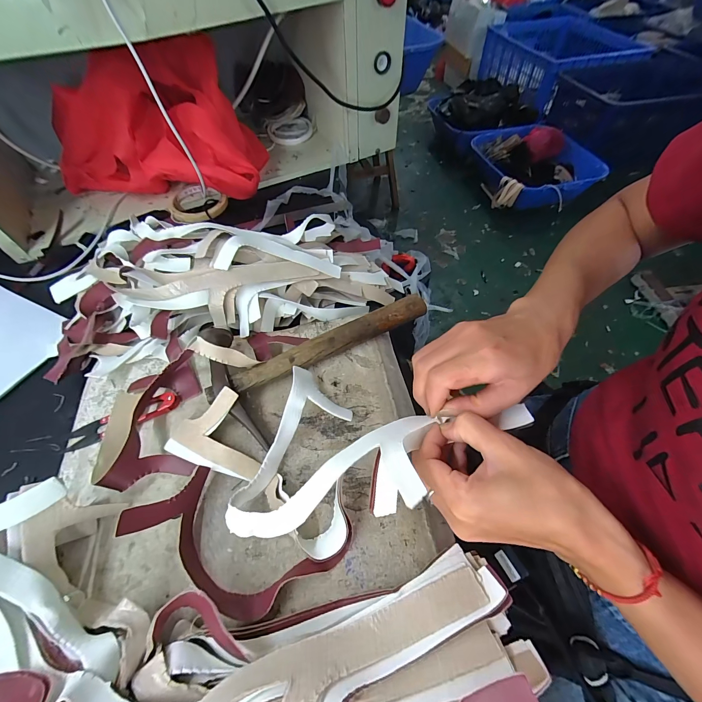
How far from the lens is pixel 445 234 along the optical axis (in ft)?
5.101

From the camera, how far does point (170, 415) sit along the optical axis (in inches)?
11.76

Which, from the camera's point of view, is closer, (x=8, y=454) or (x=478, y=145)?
(x=8, y=454)

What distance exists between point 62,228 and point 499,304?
131.3cm

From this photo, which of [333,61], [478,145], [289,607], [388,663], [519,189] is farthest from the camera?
[478,145]

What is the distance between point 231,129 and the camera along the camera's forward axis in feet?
1.587

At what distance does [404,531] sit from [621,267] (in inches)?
12.41

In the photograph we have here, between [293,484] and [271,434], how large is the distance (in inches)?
1.91

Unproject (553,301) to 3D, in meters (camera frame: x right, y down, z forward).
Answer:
(0.161, -0.039, 0.251)

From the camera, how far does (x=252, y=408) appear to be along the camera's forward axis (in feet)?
0.981

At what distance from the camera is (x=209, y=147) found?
0.464 m

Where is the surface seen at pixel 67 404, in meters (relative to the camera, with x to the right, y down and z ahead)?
(-0.306, 0.057, 0.340)

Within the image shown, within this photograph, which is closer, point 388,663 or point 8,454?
point 388,663

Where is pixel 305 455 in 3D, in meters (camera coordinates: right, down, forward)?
(-0.039, 0.090, 0.273)

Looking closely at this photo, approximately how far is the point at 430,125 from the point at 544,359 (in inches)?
99.75

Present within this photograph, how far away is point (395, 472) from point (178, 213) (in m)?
0.523

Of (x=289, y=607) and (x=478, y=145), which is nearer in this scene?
(x=289, y=607)

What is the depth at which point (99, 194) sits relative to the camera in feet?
1.843

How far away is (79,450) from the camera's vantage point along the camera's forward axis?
0.923ft

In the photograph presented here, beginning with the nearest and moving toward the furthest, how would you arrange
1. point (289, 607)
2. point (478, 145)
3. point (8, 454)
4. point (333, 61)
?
point (289, 607), point (8, 454), point (333, 61), point (478, 145)

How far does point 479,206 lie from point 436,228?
0.966ft

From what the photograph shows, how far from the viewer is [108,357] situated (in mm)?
340

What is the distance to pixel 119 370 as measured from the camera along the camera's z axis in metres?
0.328
